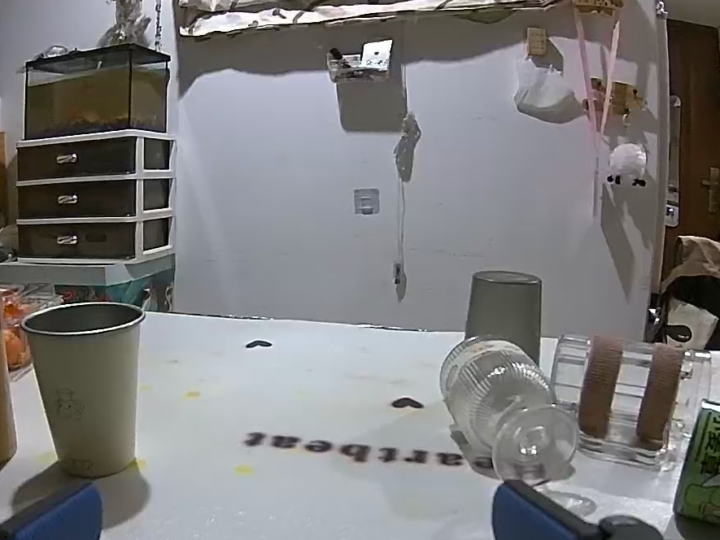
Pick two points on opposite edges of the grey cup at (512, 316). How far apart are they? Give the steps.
Actual size ≈ 6.2 cm
Opposite edges: (468, 310), (541, 320)
Size in pixels = sqrt((541 - 468)^2 + (320 - 310)^2) = 74 px
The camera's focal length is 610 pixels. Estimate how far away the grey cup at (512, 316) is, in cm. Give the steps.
Depth = focal length * actual size / size in pixels = 610 * 6.2 / 74 = 51.1 cm
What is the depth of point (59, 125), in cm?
122.9
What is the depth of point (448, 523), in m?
0.332
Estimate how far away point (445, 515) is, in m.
0.342
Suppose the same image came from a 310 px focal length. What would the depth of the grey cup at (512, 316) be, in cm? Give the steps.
Depth = focal length * actual size / size in pixels = 310 * 6.2 / 74 = 26.0 cm
